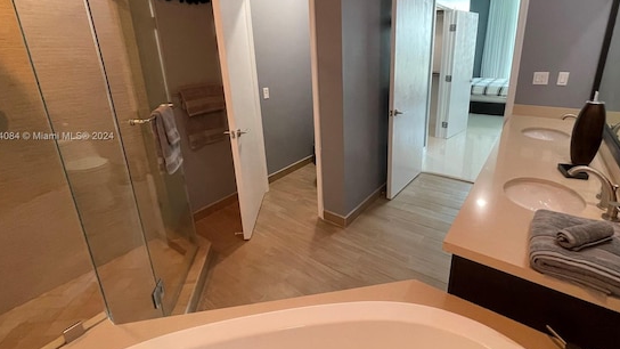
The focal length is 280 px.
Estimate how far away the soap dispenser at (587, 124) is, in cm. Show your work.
Endpoints: (596, 92), (580, 166)
True size ≈ 37.2 cm
Size in pixels = √((596 − 580)² + (166 − 92)²) = 76 px
Depth = focal length × true size / size in pixels = 280 × 37.2 / 76 = 137.1 cm
